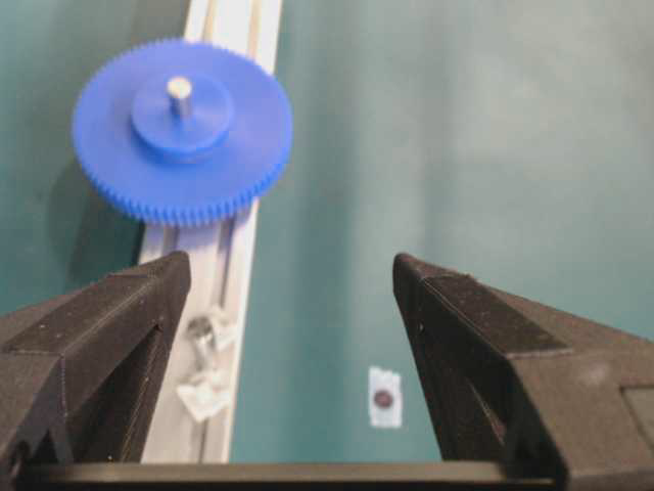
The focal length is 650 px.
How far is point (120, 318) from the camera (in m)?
0.113
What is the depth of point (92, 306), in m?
0.116
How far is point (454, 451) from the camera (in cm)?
12.9
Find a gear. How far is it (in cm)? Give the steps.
Position in the image: (182, 127)
Edges: (73, 132), (291, 132)
Size in pixels = 291 - 73 = 218 px
Real size ≈ 11.6 cm
Distance from the camera = focal length · real size / size in pixels = 650 · 11.6 / 218 = 34.6 cm
